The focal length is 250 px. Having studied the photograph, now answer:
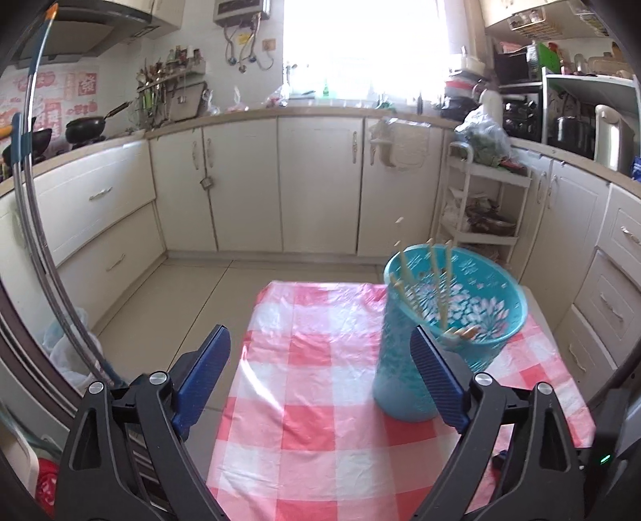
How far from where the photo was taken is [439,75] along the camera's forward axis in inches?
45.34

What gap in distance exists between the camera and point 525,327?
12.09 inches

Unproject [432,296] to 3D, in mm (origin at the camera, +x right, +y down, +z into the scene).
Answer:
(121, 39, 243)

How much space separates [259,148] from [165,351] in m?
0.921

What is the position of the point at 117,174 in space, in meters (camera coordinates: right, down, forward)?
(-0.888, -0.380, 0.767)

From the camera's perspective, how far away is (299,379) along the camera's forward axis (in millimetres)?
268

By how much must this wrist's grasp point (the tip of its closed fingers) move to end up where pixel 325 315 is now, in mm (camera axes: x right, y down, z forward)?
(10, 48, 234)

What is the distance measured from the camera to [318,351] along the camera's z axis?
305 millimetres

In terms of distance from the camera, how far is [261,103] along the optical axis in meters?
1.256

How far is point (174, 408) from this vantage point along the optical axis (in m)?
0.060

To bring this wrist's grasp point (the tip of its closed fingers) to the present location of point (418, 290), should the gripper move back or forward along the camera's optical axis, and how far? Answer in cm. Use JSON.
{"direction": "forward", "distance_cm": 11.2}

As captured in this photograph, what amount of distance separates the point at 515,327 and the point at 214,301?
1082 mm

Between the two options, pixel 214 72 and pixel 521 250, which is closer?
pixel 521 250

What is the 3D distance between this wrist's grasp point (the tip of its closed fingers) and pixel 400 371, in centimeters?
10.1

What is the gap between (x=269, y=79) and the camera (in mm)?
1216

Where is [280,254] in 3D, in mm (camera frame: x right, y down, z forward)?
(-198, -31, 1261)

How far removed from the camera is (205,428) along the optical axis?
1.741 ft

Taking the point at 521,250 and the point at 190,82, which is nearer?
the point at 521,250

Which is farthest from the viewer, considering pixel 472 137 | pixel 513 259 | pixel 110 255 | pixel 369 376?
pixel 513 259

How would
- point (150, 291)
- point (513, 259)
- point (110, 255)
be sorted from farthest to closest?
1. point (150, 291)
2. point (513, 259)
3. point (110, 255)

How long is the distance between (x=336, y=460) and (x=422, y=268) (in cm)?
21.4

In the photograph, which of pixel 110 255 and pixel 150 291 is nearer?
pixel 110 255

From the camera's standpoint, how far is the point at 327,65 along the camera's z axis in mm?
1219

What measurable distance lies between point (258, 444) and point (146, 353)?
82.4cm

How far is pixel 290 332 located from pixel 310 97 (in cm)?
149.5

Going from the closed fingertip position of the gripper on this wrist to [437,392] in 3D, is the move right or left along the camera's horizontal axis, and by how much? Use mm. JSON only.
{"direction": "right", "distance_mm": 47}

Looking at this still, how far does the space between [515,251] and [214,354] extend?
1.238m
